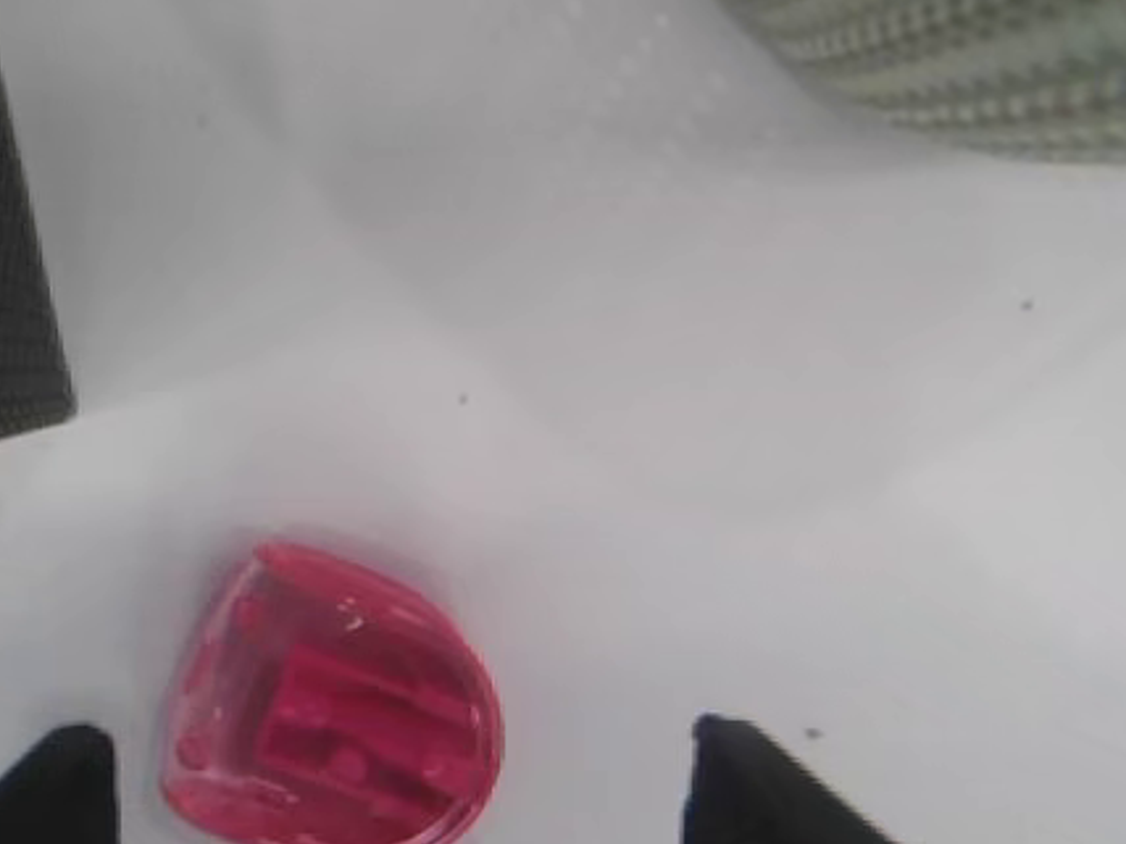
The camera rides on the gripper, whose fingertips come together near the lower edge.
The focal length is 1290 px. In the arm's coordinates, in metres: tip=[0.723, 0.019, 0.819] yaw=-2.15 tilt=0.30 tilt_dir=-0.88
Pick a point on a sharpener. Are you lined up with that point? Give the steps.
Sharpener: pixel (330, 745)
Going straight down, the gripper lands at: (371, 712)
Gap right in the image ≈ -0.006 m
Gap up in the image ≈ -0.004 m
Image right, in the arm's axes = (cos(yaw), sin(yaw)) = (cos(-2.15), sin(-2.15)) = (-0.547, -0.837)
Image up, in the arm's axes = (-sin(yaw), cos(yaw)) = (0.837, -0.547)
Move = gap right · image right + gap up · image up = -0.006 · (-0.547, -0.837) + (-0.004) · (0.837, -0.547) = (0.000, 0.007) m
Target = tip + move = (0.723, 0.019) + (0.000, 0.007) = (0.723, 0.026) m
Length of the move = √(0.000² + 0.007²) = 0.007 m
Lined up (within 0.02 m)? 0.007 < 0.02, so yes
